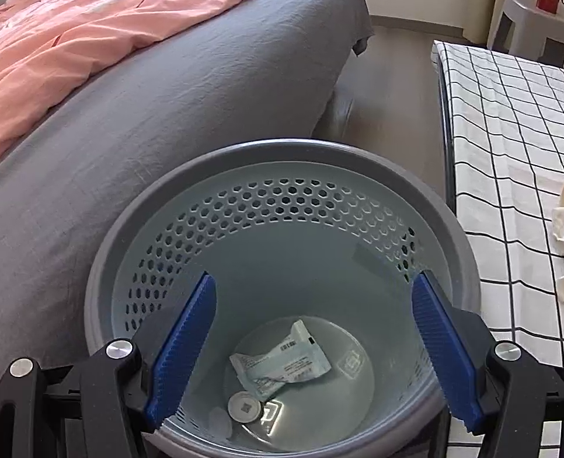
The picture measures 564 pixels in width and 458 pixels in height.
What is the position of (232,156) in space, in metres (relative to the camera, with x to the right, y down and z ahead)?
(-0.044, -0.064, 0.310)

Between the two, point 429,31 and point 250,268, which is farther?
point 429,31

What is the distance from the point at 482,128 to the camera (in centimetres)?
33.5

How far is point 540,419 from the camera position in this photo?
0.050 meters

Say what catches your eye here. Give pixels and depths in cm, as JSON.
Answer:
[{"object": "grey sheet", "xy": [136, 148], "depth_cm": 32.3}, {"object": "white wrapper", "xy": [282, 361], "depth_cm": 40.5}, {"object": "small round cap", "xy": [244, 408], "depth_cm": 39.9}]

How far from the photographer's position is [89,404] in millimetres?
60

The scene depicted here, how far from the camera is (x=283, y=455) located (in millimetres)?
149

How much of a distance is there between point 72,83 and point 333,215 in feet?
1.181

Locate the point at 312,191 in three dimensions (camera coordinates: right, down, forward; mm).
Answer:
(28, -36, 336)

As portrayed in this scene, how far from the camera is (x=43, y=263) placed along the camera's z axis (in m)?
0.237

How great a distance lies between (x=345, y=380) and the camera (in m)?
0.403

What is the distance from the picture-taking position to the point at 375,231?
324 mm

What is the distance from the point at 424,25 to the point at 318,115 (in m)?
1.451

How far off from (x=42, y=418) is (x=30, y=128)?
0.394 m

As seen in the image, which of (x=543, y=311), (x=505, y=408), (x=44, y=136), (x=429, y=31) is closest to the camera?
(x=505, y=408)

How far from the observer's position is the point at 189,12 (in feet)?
1.629

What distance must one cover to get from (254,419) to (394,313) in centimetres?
21.1

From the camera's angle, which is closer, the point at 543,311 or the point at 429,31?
the point at 543,311
